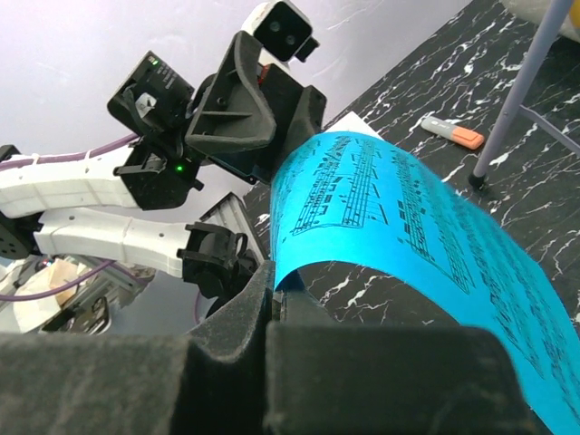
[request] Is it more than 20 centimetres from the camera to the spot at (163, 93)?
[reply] Yes.
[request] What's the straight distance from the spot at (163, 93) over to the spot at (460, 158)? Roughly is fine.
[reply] 41 centimetres.
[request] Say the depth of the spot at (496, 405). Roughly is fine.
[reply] 3 centimetres.
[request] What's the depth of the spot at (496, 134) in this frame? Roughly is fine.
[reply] 40 centimetres.
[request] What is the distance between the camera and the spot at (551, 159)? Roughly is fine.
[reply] 46 centimetres.
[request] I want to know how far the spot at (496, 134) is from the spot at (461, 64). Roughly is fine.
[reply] 35 centimetres.
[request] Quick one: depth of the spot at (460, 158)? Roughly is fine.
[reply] 55 centimetres.
